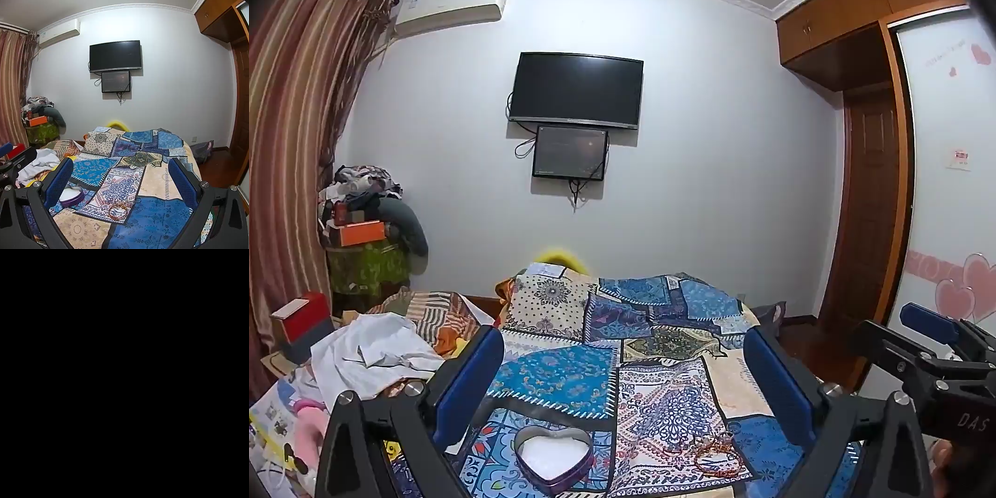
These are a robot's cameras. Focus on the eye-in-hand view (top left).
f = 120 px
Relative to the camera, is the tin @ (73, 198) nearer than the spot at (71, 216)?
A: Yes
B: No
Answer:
B
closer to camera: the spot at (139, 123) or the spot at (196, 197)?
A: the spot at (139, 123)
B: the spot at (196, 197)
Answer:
B
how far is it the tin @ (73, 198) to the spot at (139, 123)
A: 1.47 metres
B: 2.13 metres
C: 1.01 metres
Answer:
A
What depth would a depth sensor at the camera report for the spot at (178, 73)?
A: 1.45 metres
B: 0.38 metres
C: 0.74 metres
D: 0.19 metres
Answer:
A
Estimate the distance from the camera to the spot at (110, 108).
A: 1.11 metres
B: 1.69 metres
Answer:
B
